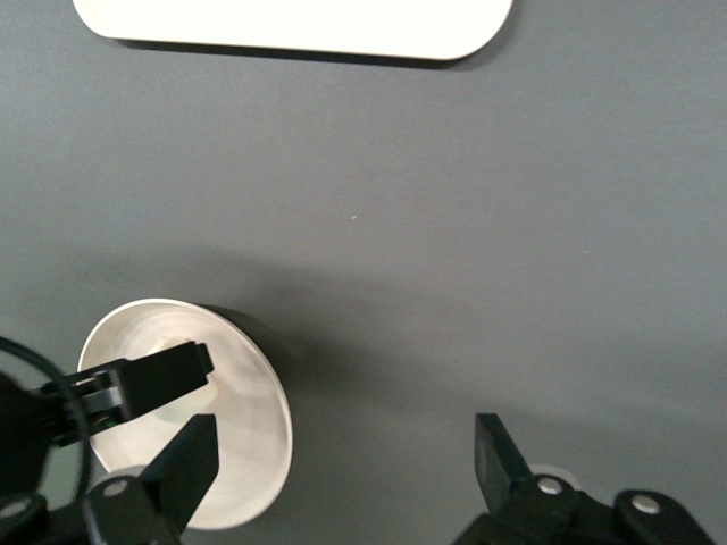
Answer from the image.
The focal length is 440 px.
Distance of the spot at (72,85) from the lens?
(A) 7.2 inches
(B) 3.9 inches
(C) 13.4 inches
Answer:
C
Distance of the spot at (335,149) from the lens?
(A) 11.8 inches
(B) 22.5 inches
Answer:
A
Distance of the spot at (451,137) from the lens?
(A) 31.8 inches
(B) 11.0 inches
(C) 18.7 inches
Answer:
B
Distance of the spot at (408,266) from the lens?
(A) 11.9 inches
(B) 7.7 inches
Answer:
A
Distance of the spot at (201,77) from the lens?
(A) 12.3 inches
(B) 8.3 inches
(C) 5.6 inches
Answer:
A
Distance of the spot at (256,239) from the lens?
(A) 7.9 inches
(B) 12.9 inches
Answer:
B
